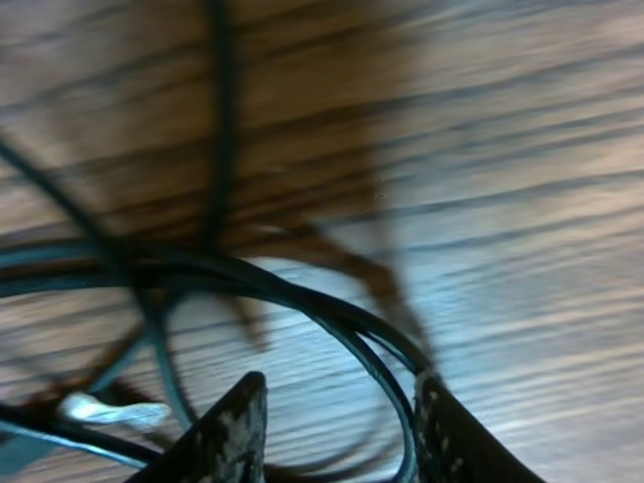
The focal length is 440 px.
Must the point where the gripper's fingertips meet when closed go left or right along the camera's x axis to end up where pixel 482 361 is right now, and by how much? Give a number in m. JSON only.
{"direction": "right", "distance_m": 0.037}

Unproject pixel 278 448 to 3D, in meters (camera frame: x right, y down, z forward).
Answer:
(-0.012, 0.058, 0.121)

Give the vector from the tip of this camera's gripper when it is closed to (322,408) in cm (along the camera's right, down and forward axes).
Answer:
(-0.4, 1.0, 1.9)

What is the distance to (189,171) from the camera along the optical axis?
8.4 cm

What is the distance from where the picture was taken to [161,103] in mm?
78

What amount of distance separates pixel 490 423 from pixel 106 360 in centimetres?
10.2

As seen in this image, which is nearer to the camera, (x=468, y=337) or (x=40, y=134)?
(x=40, y=134)

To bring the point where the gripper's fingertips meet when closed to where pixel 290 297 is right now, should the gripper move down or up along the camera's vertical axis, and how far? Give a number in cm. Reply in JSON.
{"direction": "up", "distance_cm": 2.2}

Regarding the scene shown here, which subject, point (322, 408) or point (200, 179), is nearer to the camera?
point (200, 179)

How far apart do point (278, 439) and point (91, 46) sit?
3.99 inches

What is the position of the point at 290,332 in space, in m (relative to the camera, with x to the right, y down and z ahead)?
(-0.007, 0.021, 0.102)

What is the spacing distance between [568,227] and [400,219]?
3.8 centimetres

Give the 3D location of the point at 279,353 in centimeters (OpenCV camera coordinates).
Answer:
(-1.0, 2.7, 10.5)

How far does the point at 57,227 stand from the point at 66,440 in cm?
5.9

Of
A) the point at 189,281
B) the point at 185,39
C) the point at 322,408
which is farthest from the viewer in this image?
the point at 322,408

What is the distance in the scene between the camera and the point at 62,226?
8.8 cm

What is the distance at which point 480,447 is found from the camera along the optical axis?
62mm

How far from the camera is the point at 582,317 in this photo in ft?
0.34

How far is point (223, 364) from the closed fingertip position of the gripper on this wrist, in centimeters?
3.0

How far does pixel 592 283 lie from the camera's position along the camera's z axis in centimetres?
10.0

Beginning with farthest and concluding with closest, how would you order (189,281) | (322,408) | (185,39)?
(322,408), (189,281), (185,39)

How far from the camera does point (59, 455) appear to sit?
118mm

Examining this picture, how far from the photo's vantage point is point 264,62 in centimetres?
7.5

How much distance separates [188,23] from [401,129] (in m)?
0.04

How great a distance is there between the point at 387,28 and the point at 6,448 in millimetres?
135

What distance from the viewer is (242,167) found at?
8.4cm

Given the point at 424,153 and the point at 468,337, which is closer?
the point at 424,153
